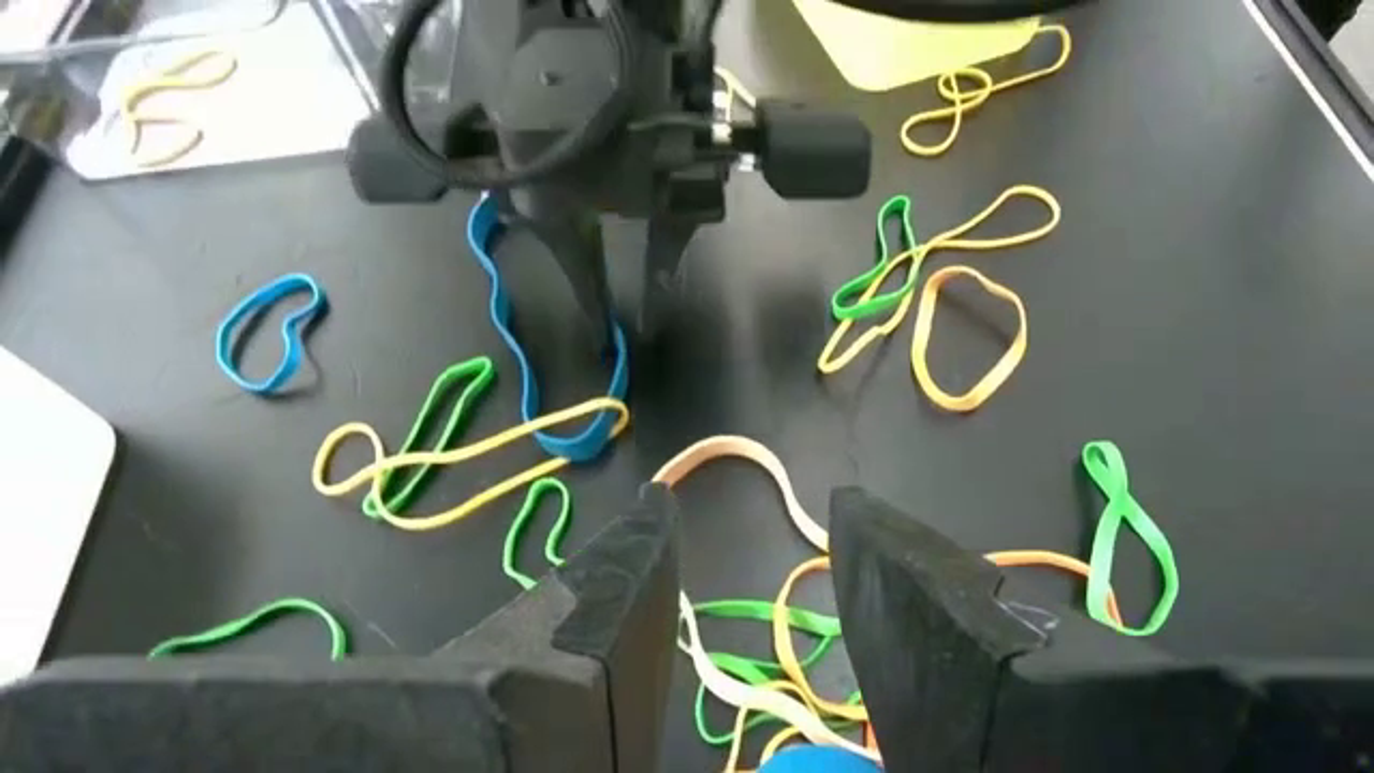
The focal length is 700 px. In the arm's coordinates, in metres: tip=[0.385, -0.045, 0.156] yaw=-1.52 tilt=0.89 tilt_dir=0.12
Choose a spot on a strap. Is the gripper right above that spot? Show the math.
Strap: pixel (297, 282)
Going straight down, the gripper lands at: (761, 675)
Error right in the picture ≈ -0.223 m
Error up in the picture ≈ 0.185 m
Picture right, in the arm's axes = (cos(yaw), sin(yaw)) = (cos(-1.52), sin(-1.52)) = (0.051, -0.999)
Picture up, in the arm's axes = (-sin(yaw), cos(yaw)) = (0.999, 0.051)
Move = error right × picture right + error up × picture up = -0.223 × (0.051, -0.999) + 0.185 × (0.999, 0.051) = (0.173, 0.232) m
Target = tip + move = (0.385, -0.045) + (0.173, 0.232) = (0.558, 0.187) m
Distance to move = √(0.173² + 0.232²) = 0.289 m
Lined up (within 0.02 m)? 0.289 ≥ 0.02, so no
